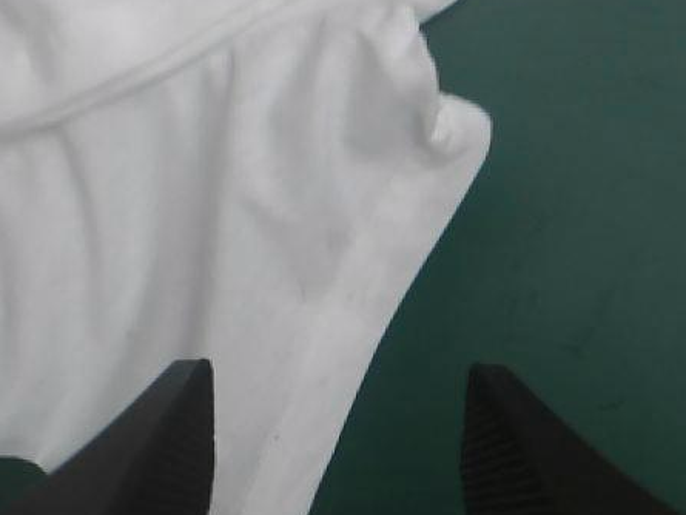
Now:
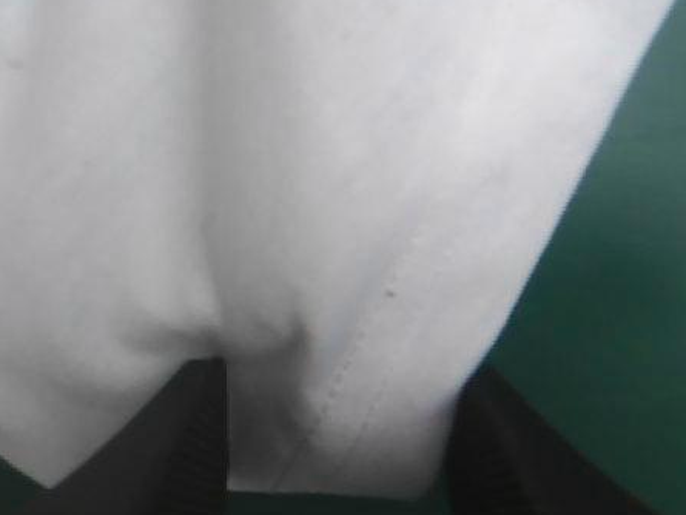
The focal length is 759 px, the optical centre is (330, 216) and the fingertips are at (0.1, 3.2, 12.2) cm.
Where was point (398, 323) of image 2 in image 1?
[280, 451]
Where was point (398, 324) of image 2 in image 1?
[280, 452]
